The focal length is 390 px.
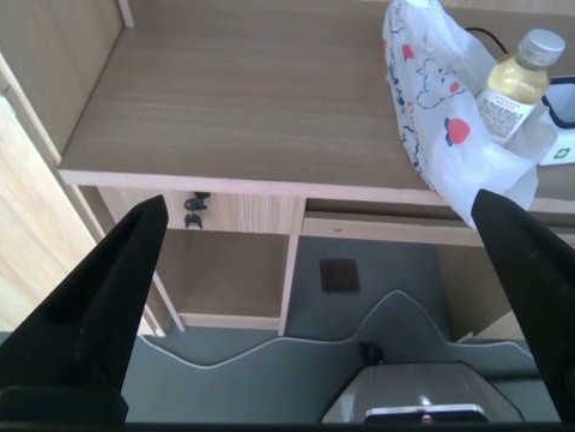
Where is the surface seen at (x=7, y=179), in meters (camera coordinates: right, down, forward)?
(-0.393, -0.051, 0.541)

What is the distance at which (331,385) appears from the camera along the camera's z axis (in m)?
1.119

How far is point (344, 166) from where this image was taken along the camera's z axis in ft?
1.730

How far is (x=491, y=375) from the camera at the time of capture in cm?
113.4

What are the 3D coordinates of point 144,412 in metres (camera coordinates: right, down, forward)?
(-0.402, 0.550, 1.082)

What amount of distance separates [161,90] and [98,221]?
227 millimetres

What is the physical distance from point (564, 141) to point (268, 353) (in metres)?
0.926

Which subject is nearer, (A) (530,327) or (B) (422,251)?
(A) (530,327)

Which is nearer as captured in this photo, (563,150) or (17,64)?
(17,64)

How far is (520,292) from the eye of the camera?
4.04 inches

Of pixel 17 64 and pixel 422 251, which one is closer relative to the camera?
pixel 17 64

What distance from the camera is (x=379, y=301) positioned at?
1.244m

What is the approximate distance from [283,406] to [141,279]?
111.0cm

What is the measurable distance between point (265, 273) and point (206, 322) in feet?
0.734

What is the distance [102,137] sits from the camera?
20.83 inches

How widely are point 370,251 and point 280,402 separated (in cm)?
56.1

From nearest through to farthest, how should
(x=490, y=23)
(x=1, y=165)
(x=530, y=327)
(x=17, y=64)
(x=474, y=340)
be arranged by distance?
(x=530, y=327) → (x=17, y=64) → (x=1, y=165) → (x=490, y=23) → (x=474, y=340)

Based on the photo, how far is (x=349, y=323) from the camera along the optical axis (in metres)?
1.205

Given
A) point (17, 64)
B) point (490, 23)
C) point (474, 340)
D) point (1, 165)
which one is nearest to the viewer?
point (17, 64)

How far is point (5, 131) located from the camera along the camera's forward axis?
0.462 metres

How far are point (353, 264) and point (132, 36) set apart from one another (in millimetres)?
935

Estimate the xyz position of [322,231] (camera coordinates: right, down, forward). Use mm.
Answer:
(56, 25, 631)

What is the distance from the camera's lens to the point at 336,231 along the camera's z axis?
2.067ft
